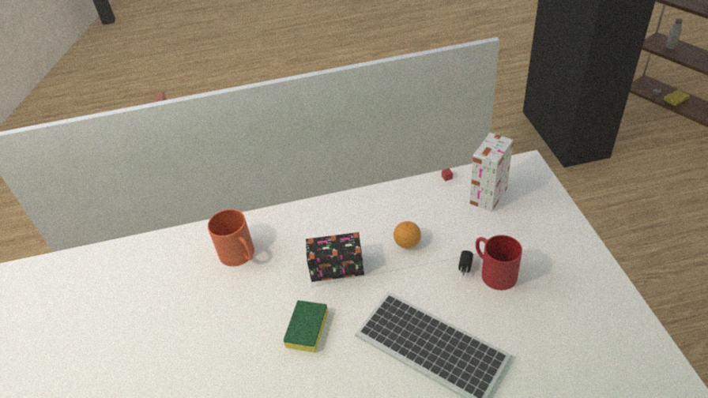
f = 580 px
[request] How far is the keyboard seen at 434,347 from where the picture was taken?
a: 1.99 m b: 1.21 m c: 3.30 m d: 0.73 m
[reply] b
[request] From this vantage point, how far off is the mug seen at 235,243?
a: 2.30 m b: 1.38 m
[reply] b
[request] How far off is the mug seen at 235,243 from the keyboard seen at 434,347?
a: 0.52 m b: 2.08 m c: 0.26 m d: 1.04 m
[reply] a
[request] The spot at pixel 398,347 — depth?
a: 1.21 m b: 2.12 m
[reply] a
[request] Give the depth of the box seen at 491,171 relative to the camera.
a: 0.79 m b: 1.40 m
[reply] b
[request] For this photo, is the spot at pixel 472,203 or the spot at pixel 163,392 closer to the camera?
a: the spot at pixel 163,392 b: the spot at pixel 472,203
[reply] a
